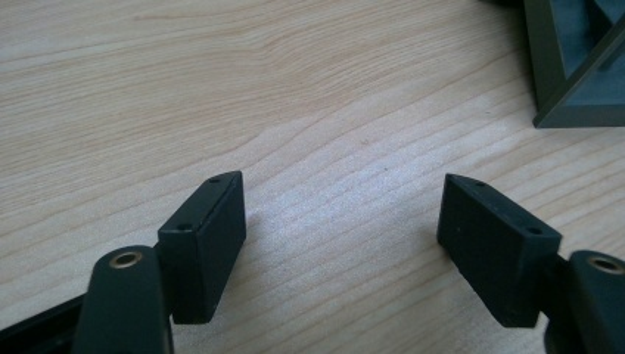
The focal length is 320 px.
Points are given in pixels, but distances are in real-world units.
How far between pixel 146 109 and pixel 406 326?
5.21 inches

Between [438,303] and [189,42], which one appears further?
[189,42]

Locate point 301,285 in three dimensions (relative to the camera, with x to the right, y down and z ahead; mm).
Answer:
(-4, 36, 105)

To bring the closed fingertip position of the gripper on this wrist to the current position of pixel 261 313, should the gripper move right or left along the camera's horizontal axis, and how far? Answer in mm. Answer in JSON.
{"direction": "left", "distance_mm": 26}

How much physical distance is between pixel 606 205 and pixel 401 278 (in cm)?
8.6

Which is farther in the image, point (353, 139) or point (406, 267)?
point (353, 139)

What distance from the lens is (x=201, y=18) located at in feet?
0.54

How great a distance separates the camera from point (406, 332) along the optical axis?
0.324 feet

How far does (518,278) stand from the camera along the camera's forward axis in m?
0.06

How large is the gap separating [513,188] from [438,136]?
3.5 centimetres

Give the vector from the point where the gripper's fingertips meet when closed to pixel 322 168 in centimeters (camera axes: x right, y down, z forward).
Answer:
(-0.6, -1.1, 1.3)

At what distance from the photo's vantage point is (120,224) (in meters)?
0.11

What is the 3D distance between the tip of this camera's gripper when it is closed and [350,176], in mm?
15

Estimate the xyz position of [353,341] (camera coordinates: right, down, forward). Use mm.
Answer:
(12, 50, 98)

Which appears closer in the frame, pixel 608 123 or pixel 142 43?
pixel 608 123

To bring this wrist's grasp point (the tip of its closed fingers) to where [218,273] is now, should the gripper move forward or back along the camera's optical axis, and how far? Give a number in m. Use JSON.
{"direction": "back", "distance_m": 0.041}

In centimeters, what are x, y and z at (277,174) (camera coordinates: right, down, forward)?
(-1.4, -0.1, 12.5)

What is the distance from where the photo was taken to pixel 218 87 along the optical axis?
144mm

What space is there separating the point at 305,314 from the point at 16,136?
0.446 feet

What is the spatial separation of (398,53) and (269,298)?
0.13 meters

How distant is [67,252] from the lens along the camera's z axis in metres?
0.11

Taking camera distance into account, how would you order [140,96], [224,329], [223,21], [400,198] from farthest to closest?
[223,21] > [140,96] > [400,198] > [224,329]

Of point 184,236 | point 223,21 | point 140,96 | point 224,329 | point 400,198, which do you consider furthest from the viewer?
point 223,21

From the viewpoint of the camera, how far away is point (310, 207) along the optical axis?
0.12 meters

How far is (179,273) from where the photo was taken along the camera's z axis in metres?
0.06

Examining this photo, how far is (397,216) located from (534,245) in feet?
0.19

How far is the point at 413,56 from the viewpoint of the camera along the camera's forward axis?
6.12 inches
